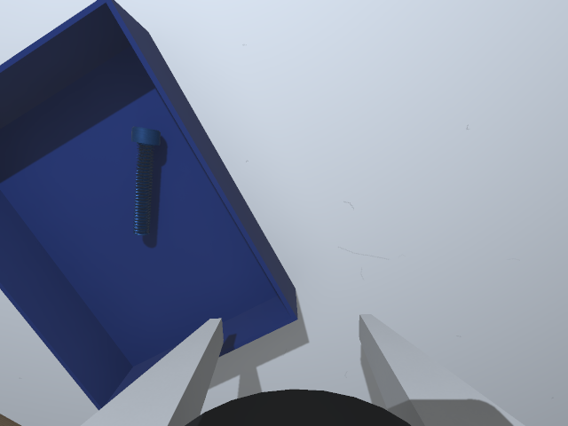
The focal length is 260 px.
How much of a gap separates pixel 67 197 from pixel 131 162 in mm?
51

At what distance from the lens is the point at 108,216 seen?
17.8cm

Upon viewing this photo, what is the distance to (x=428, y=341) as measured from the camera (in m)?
0.20

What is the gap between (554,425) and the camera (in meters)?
0.21

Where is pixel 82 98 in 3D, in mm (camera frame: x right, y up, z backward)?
(-124, 71, -163)

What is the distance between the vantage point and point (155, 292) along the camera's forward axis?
18.9 cm

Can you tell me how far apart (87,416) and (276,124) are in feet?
0.90

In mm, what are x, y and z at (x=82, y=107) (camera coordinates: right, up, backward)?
(-125, 65, -164)

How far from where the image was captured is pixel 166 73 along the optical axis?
15.0 cm

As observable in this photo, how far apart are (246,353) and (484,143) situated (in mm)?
222

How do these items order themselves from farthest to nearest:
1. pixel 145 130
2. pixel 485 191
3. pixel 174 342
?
pixel 174 342
pixel 485 191
pixel 145 130

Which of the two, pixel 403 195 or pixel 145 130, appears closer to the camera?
pixel 145 130

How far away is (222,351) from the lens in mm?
158

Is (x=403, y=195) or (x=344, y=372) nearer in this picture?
(x=403, y=195)

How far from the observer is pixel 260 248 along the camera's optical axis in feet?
0.50

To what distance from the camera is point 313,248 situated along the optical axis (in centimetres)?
18.4

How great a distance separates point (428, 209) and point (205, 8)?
7.41 inches

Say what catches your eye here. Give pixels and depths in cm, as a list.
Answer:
- tray (87, 202): 17.6 cm
- bolt (144, 177): 16.1 cm
